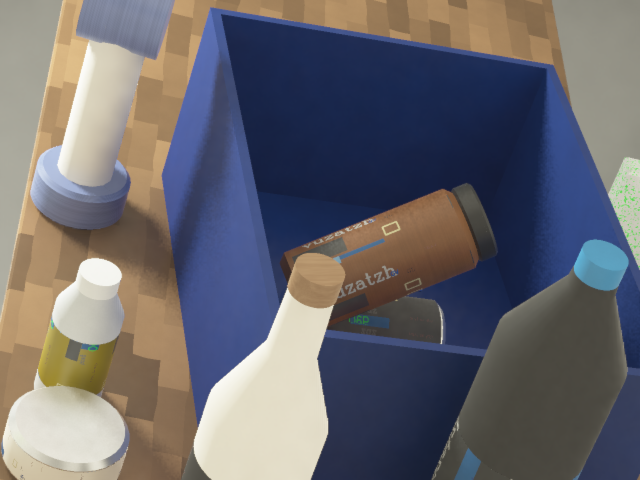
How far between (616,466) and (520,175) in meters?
0.36

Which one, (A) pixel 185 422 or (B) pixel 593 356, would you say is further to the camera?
(A) pixel 185 422

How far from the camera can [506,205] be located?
1.79m

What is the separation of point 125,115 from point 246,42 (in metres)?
0.12

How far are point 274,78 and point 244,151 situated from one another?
8.14 inches

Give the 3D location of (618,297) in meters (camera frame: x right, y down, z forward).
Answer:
(0.223, 0.043, 1.544)

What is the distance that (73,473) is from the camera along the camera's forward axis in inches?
55.15

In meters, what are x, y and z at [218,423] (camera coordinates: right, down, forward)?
(-0.061, 0.110, 1.238)

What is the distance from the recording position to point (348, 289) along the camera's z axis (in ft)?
4.92

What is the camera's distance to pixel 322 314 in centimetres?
119.9

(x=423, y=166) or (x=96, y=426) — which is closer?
(x=96, y=426)

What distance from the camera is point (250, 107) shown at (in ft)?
5.64

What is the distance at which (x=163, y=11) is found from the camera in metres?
1.56

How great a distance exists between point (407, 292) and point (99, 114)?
0.29 meters

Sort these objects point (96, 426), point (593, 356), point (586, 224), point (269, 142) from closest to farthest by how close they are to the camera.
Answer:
point (593, 356) → point (96, 426) → point (586, 224) → point (269, 142)

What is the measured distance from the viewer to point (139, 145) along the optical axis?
178.6cm

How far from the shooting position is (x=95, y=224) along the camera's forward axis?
1664mm
